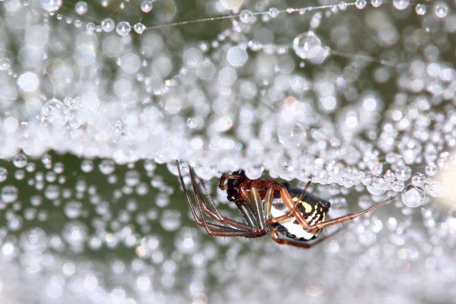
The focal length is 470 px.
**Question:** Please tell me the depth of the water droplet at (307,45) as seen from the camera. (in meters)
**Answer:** 0.026 meters

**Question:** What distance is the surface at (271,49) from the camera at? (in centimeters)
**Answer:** 2.6 centimeters

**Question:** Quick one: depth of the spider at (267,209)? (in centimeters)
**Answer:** 2.4 centimeters

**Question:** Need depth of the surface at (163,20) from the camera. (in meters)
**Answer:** 0.024 meters

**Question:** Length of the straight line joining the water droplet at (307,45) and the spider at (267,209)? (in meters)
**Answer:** 0.009 meters

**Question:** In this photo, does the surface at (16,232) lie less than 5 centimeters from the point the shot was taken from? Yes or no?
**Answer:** Yes

